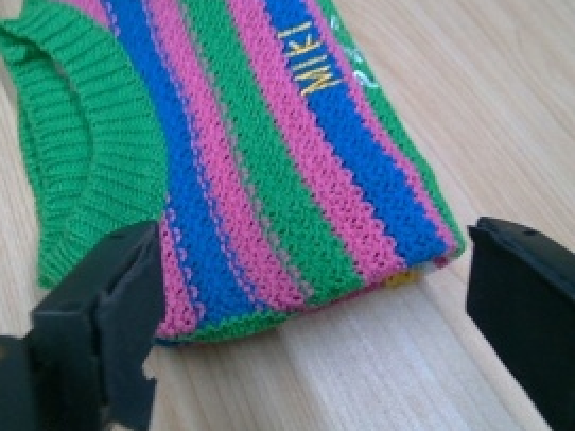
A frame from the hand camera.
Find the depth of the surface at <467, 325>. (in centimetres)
16.3 cm

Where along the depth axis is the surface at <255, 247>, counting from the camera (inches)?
5.3 in

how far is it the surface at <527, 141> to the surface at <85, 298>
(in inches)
8.2 in

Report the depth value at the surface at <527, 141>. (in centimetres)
21.4 cm

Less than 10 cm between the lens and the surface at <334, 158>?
Nope

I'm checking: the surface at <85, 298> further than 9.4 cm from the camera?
Nope

